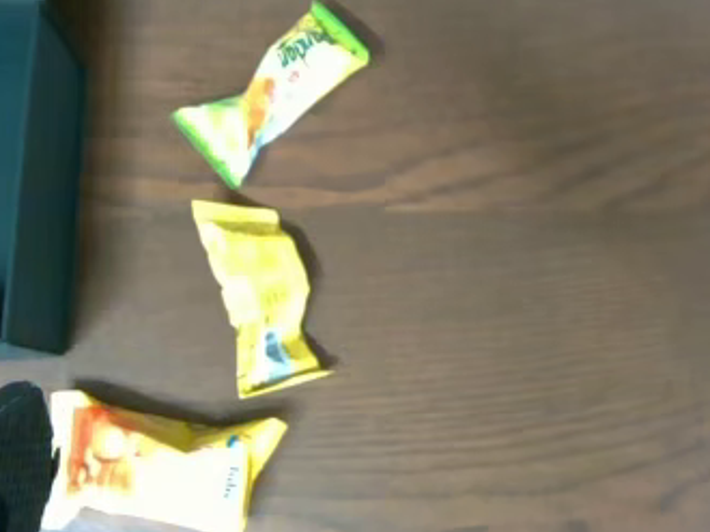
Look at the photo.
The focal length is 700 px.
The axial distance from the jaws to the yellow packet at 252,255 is twenty-six centimetres.
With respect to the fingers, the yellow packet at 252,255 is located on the left.
